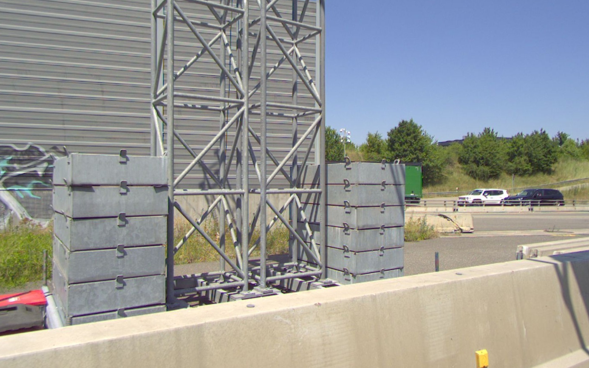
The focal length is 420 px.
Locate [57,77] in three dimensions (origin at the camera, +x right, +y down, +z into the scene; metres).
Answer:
(-5.12, -2.22, 8.57)

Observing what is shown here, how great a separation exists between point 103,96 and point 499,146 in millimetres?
75735

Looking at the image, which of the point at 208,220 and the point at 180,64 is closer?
the point at 180,64

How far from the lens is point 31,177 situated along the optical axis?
846cm

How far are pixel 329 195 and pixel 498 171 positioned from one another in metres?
75.4

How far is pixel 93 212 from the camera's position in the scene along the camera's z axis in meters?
3.09

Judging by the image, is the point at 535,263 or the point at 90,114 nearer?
the point at 535,263

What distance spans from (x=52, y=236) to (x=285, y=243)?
9.51 feet

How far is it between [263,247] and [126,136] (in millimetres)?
3933

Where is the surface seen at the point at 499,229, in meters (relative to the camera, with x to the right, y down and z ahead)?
(5.90, 1.27, 12.75)

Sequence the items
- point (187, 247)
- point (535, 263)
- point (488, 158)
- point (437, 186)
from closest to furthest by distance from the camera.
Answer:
point (535, 263) < point (187, 247) < point (437, 186) < point (488, 158)

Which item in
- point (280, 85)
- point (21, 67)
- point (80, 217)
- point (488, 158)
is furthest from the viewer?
point (488, 158)

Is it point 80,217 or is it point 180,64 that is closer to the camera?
point 80,217

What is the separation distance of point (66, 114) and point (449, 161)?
70734mm

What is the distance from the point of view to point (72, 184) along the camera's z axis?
302 cm

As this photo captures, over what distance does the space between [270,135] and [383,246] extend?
5905 millimetres

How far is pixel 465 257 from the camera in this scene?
8.18m

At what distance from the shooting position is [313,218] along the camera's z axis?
204 inches

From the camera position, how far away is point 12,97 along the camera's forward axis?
27.3 feet

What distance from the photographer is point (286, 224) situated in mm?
5622

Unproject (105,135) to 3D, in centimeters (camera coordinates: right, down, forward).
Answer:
(-422, -104, 897)

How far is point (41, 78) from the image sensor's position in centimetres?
847

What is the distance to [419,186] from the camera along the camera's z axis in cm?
4123
